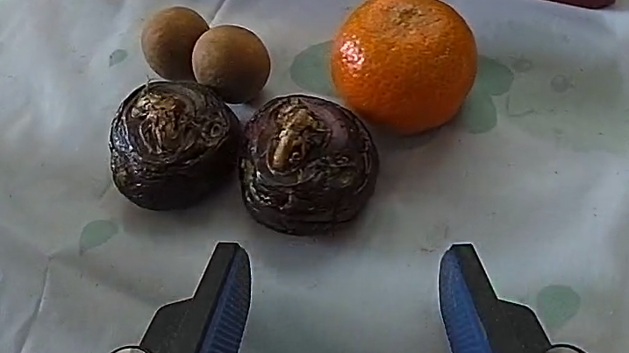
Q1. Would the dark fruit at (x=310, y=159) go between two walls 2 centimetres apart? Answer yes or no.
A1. no

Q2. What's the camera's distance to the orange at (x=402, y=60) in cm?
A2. approx. 13.9 centimetres

